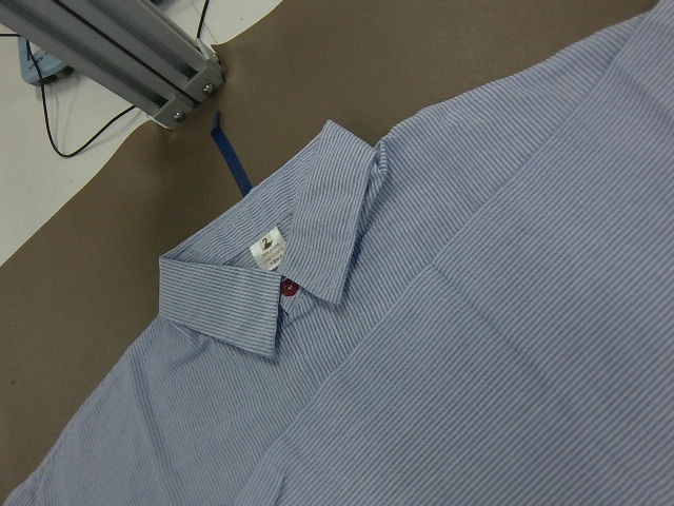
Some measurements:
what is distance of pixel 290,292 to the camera 31.5cm.
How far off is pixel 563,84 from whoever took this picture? 27.3cm.
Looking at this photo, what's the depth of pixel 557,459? 22.9cm.
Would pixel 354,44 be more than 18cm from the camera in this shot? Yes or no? Yes.
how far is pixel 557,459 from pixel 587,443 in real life 1.5cm.
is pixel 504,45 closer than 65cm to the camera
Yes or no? Yes.
